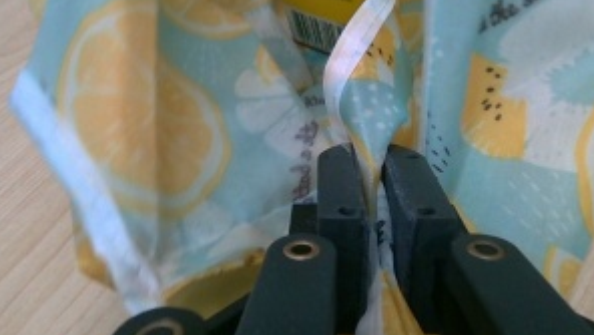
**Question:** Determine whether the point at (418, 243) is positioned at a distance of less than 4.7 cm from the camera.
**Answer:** No

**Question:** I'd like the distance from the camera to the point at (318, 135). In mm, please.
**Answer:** Roughly 120 mm

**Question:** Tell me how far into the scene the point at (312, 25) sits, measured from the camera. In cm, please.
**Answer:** Roughly 16.9 cm

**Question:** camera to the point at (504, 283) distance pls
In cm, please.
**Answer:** Roughly 6.1 cm

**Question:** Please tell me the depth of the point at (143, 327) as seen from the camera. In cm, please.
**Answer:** Roughly 6.1 cm

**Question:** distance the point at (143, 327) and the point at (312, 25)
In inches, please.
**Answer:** Roughly 5.4 in

